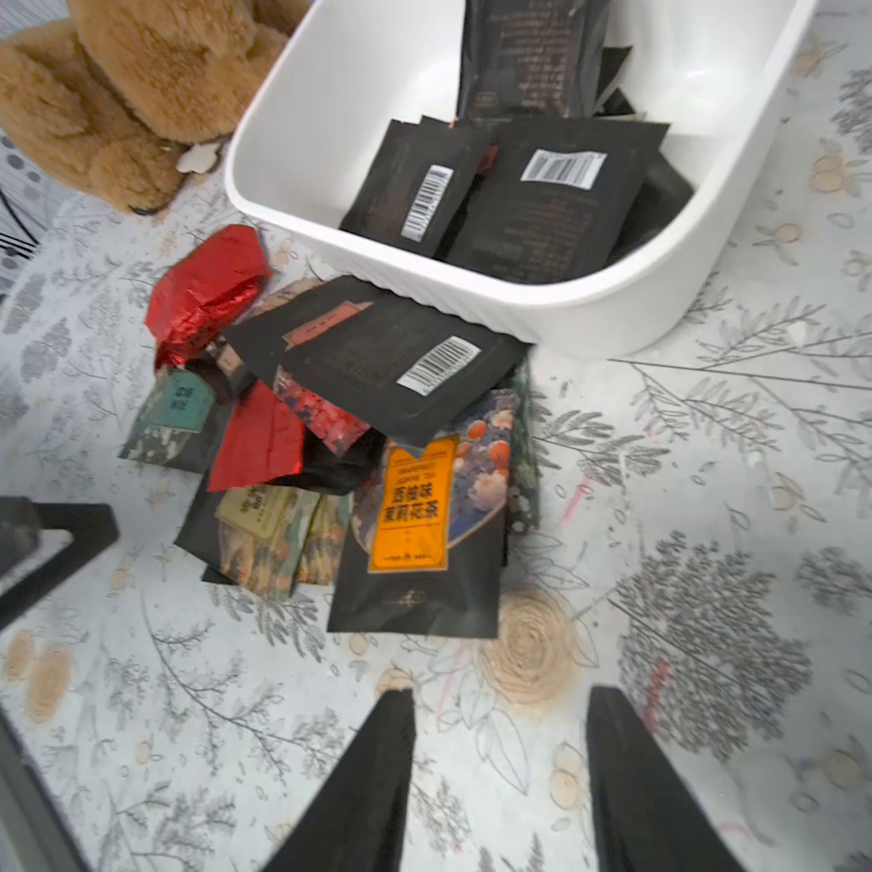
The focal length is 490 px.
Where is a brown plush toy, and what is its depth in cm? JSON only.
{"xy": [58, 110], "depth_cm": 32.0}
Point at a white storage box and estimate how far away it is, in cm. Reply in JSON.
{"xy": [368, 65], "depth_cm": 28.0}
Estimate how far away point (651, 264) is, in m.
0.132
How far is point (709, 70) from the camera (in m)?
0.213
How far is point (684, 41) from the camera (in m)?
0.213
